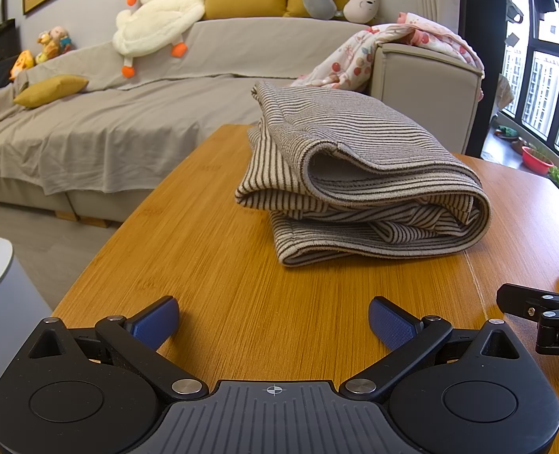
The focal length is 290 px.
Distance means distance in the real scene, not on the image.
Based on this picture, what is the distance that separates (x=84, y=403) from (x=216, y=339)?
9.5 centimetres

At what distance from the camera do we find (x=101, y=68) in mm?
1178

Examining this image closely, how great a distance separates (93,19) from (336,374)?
204.7cm

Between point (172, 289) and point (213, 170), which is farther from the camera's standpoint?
point (213, 170)

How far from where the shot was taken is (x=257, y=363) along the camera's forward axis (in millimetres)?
128

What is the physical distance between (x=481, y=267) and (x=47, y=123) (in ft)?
4.303

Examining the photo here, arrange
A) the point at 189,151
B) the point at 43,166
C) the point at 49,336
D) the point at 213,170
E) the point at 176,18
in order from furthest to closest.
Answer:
1. the point at 176,18
2. the point at 43,166
3. the point at 189,151
4. the point at 213,170
5. the point at 49,336

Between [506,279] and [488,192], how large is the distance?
14.3 cm

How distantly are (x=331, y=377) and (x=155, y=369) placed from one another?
87mm

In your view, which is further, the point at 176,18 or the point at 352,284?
the point at 176,18

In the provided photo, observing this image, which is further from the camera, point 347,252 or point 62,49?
point 62,49

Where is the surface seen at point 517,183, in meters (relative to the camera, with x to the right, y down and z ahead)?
(0.319, -0.058, 0.295)

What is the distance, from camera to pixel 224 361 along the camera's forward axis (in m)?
0.128

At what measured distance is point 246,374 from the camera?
0.405ft

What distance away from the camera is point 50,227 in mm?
983

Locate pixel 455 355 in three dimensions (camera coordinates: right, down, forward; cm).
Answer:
(6.2, 4.4, 8.2)

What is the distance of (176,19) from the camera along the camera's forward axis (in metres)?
1.015

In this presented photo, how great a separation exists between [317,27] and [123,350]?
1.240 metres

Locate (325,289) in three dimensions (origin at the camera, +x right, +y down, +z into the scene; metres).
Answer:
(0.026, 0.036, 0.166)

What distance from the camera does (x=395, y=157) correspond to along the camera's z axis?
0.162 m

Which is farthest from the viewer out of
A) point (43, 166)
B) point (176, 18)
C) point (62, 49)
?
point (62, 49)

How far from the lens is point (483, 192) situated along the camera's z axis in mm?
157

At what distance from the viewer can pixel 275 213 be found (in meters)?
0.206
